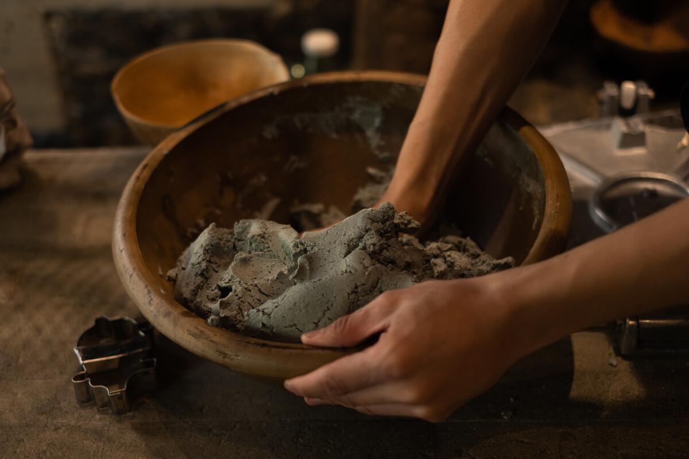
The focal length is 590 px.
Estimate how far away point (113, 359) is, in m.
0.827
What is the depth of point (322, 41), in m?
2.268
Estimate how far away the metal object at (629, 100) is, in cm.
129.7
